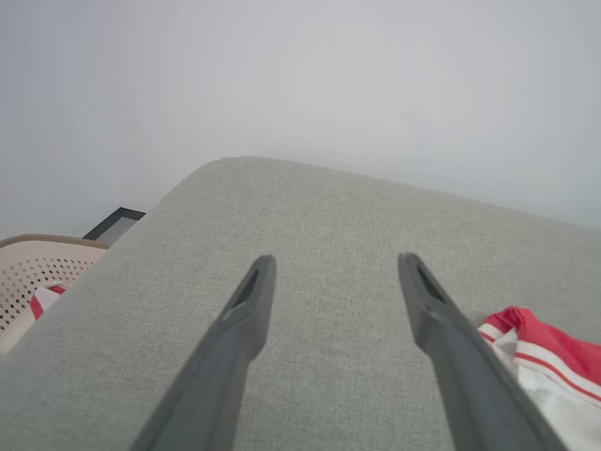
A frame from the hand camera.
1. Need depth of the spot at x=255, y=74 from the camera.
I'd say 514 millimeters.
2. Need depth of the spot at x=357, y=73 from the camera.
I'd say 479 millimeters.
3. Need depth of the spot at x=365, y=60 from the camera.
I'd say 463 millimeters.
4. Need depth of the spot at x=96, y=107 from the camera.
I'd say 604 millimeters.
5. Need depth of the spot at x=484, y=252 from the camera.
I'd say 310 millimeters.
6. Need depth of the spot at x=404, y=230 from the camera.
I'd say 336 millimeters.
